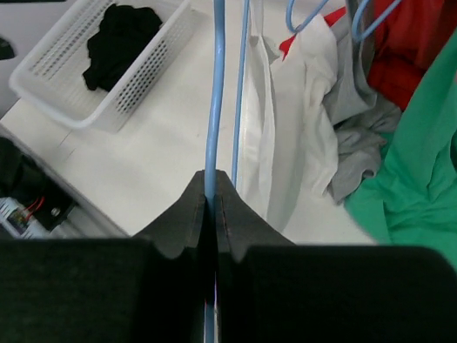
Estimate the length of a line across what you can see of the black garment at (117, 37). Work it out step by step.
Physical span ≈ 19.3 cm
Edge pixels: (85, 79), (142, 8)
Span in pixels = sqrt((142 - 85)^2 + (79 - 8)^2) = 91 px
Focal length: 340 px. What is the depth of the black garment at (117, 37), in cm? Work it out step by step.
Depth = focal length * physical span / span in pixels = 340 * 19.3 / 91 = 72.1 cm
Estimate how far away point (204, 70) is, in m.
0.662
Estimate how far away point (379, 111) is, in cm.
47.9
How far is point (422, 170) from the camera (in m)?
0.362
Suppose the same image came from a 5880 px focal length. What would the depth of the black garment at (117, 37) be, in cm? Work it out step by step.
Depth = focal length * physical span / span in pixels = 5880 * 19.3 / 91 = 1247.1 cm
